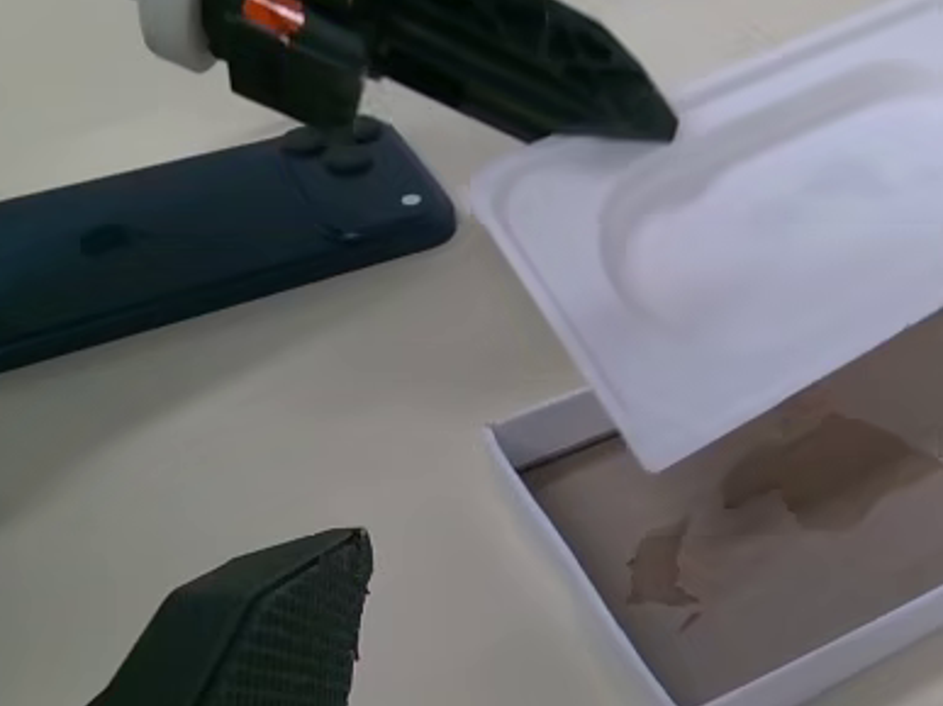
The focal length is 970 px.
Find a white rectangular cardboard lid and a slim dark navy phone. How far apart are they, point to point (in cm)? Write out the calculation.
White rectangular cardboard lid: pixel (856, 178), depth ≈ 23.7 cm
Slim dark navy phone: pixel (10, 283), depth ≈ 28.3 cm
Offset in the image plane ≈ 24.0 cm
Depth offset = 28.3 - 23.7 = 4.6 cm
Straight-line distance = sqrt(offset in the image plane^2 + depth offset^2) = sqrt(24.0^2 + 4.6^2) = 24.4 cm
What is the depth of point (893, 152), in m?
0.24
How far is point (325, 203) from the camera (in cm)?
30.8
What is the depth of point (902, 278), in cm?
23.0
